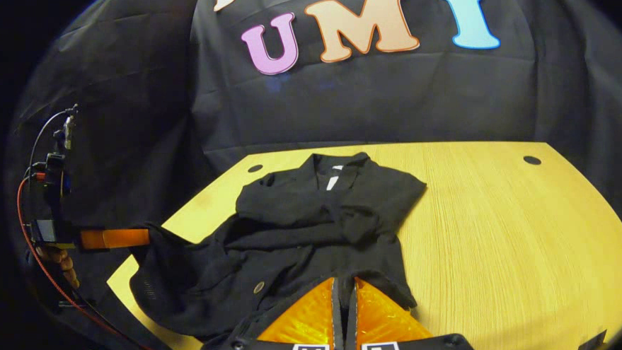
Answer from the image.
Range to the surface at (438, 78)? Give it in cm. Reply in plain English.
The camera is separated from the surface at (438, 78) by 64 centimetres.
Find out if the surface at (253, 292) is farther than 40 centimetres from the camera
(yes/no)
No.
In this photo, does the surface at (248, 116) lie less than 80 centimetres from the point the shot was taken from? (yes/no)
No.
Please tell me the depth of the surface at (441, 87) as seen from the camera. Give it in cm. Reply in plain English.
Relative to the camera, the surface at (441, 87) sits at a depth of 65 centimetres.
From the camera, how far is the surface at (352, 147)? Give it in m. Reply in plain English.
The depth of the surface at (352, 147) is 0.74 metres.
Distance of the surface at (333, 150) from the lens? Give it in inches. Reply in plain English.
The distance from the camera to the surface at (333, 150) is 30 inches.
